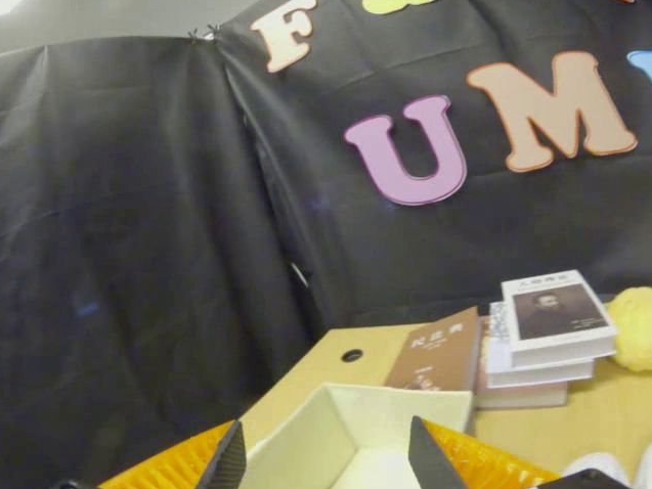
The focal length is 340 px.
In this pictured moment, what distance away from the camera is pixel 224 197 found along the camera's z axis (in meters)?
1.02

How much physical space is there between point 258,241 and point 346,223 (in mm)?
290

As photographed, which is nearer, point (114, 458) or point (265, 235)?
point (114, 458)

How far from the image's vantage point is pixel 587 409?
0.32m

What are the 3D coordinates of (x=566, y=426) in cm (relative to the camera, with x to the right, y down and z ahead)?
(34.6, 27.6, 31.4)

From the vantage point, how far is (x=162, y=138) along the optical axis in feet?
2.90

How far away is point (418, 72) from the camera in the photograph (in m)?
0.81

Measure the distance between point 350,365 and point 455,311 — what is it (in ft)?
1.33

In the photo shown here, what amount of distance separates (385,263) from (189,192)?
2.123 feet

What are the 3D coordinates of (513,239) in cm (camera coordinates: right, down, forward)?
(50.8, -3.2, 82.0)

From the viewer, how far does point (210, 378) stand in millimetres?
798

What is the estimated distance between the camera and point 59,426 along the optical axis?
452 millimetres

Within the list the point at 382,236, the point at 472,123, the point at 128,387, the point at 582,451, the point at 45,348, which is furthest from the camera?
the point at 382,236

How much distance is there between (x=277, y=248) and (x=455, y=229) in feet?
1.85

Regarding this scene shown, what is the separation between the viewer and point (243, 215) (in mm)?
1042

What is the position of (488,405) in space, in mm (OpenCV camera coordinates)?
(260, 281, 425)

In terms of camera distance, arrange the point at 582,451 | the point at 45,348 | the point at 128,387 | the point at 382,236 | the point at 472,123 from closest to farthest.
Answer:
1. the point at 582,451
2. the point at 45,348
3. the point at 128,387
4. the point at 472,123
5. the point at 382,236

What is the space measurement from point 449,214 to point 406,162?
21.2cm

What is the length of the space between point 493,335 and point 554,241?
0.43 meters

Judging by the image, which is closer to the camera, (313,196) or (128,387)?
(128,387)

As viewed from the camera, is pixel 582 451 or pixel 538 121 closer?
pixel 582 451

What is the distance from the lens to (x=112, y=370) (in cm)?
61.0

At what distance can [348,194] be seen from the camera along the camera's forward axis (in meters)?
1.06
